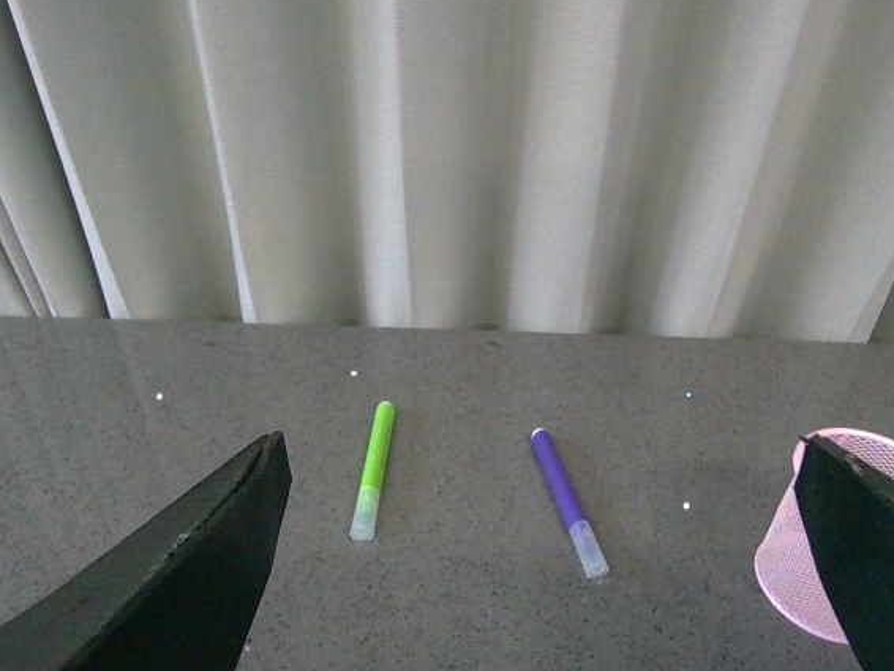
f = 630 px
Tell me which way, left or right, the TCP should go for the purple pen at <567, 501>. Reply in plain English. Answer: For alignment with the purple pen at <567, 501>, the direction of travel is right.
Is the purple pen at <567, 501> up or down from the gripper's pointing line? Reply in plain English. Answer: In the gripper's own frame, the vertical direction toward the purple pen at <567, 501> is down.
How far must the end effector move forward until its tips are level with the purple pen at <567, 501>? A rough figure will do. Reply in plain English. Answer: The along-axis distance from the fingertips to the purple pen at <567, 501> works out to 26 cm.
